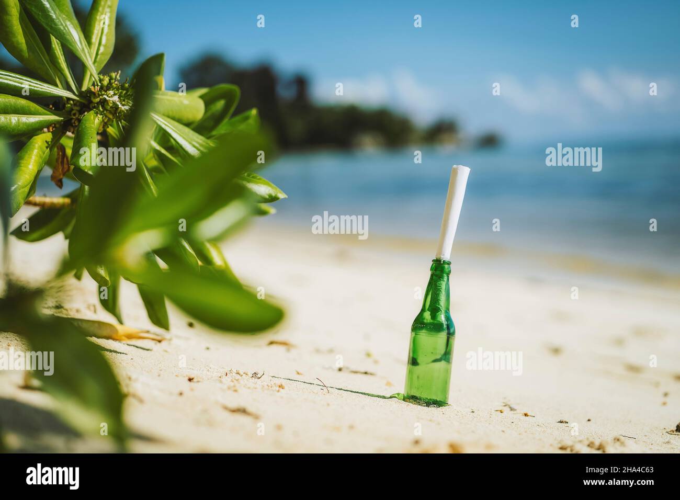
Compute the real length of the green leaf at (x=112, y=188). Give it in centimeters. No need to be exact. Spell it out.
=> Seventeen centimetres
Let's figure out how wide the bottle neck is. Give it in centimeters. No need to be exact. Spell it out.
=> Three centimetres
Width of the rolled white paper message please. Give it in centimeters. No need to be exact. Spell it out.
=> Two centimetres
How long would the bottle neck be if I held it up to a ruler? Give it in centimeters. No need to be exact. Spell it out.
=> Seven centimetres
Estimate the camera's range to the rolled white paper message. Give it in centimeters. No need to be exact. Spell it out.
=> One hundred four centimetres
